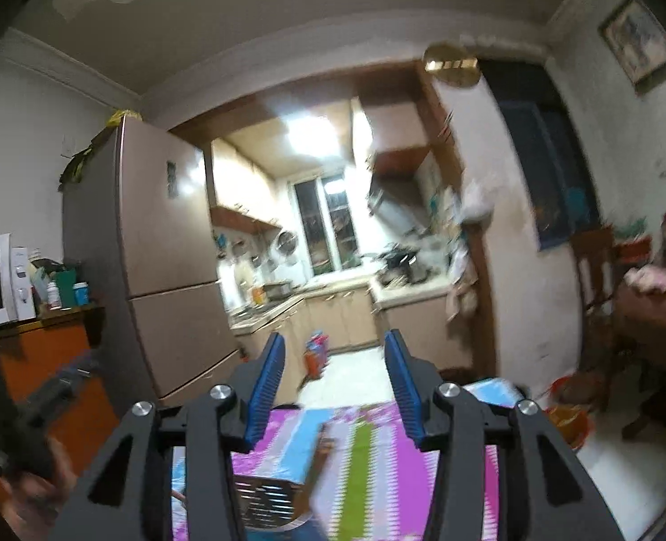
So how far away from us is point (556, 166) in this picture?
Answer: 1.24 m.
Which is farther away in this picture, the fridge or point (432, 293)?
Answer: Point (432, 293).
